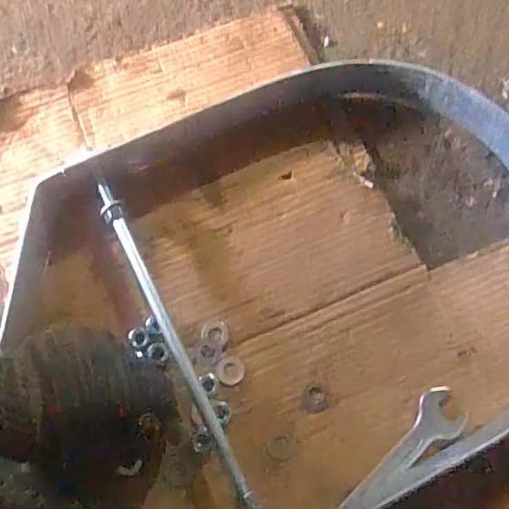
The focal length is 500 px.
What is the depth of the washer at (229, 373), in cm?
44.8
